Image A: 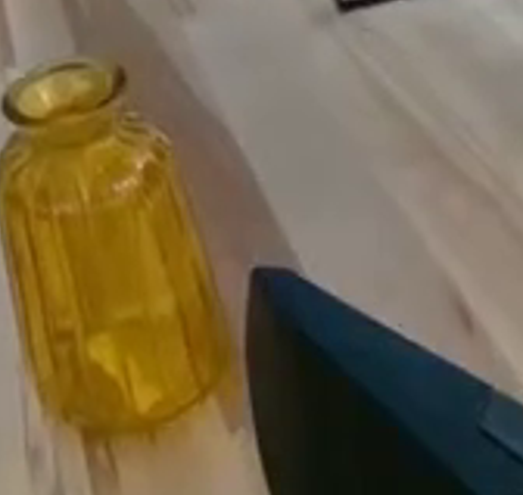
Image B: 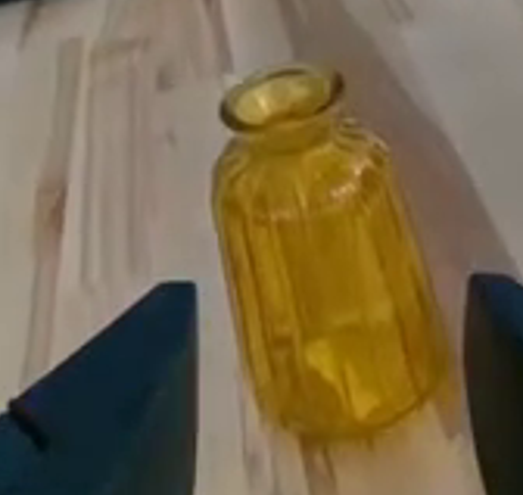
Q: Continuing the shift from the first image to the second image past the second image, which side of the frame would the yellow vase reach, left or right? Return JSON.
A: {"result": "right"}
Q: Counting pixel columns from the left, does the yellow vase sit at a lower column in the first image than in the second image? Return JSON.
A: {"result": "yes"}
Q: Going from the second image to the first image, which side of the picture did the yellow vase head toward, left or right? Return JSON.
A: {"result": "left"}
